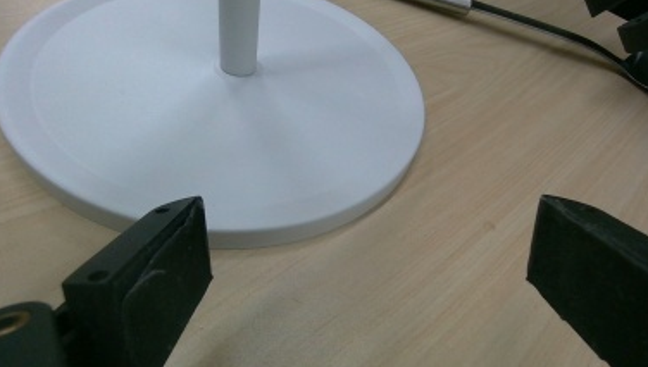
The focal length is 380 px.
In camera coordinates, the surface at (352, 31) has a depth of 9.8 in.
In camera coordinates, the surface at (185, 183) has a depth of 5.9 in.
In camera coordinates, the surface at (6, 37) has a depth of 7.9 in.
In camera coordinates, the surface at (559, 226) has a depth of 3.3 in.
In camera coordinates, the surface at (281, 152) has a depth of 6.7 in.
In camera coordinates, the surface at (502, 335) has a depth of 5.7 in.
